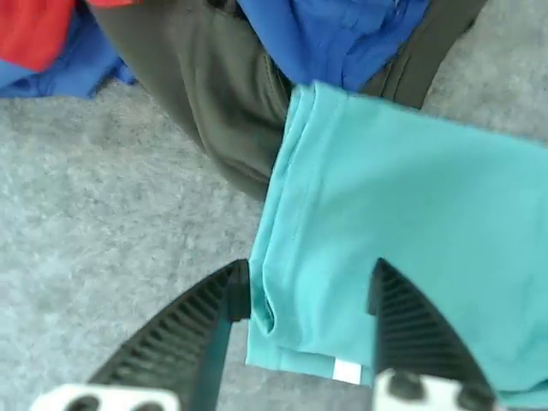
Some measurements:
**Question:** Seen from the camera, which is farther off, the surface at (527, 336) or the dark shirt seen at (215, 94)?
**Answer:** The surface at (527, 336).

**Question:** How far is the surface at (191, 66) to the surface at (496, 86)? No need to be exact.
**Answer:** 14cm.

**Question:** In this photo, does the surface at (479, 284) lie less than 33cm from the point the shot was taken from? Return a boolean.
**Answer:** True

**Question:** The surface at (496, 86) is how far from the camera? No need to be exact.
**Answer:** 18cm.

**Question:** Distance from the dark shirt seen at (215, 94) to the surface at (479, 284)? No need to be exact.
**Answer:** 16cm.

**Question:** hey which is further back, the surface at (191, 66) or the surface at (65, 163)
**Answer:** The surface at (65, 163).

